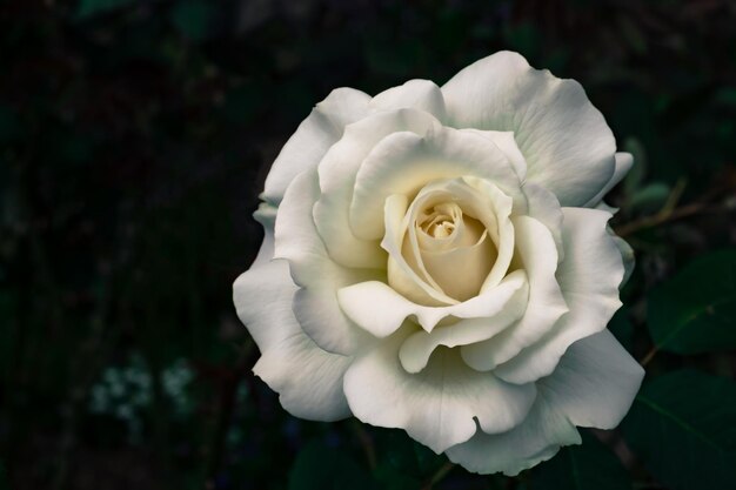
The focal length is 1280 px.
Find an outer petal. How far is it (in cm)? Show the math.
Position in the image: (432, 396)
Edge pixels: (345, 382), (528, 410)
Span in the image = √((528 - 345)² + (410 - 382)²) = 185 px
Physical span ≈ 4.4 cm
Depth = focal length · physical span / span in the image = 1280 · 4.4 / 185 = 30.4 cm
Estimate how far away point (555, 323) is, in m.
0.299
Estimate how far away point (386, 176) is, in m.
0.311
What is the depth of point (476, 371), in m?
0.311
